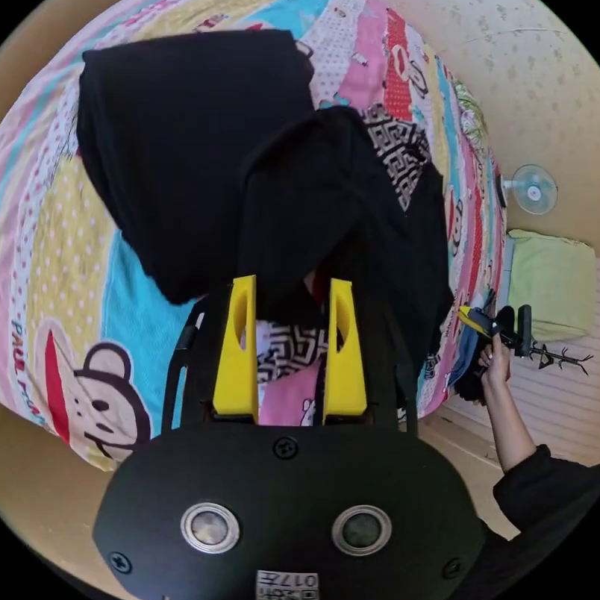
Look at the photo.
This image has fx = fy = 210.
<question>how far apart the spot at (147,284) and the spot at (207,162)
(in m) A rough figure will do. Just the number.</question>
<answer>0.13</answer>
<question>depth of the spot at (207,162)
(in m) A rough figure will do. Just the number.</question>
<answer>0.15</answer>
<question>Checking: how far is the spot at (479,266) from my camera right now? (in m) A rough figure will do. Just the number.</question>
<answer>0.65</answer>
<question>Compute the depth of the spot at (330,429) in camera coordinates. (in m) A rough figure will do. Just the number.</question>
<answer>0.05</answer>
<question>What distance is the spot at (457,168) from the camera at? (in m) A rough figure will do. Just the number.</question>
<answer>0.47</answer>
